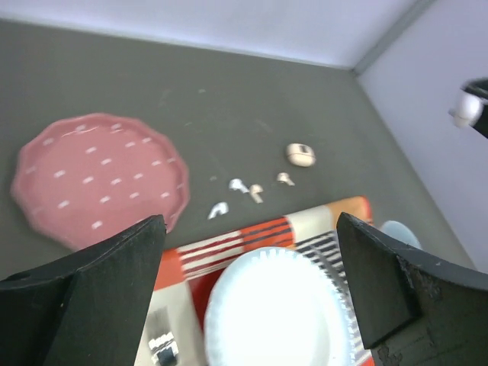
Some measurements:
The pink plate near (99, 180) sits 0.295 metres from the gripper's fingertips.
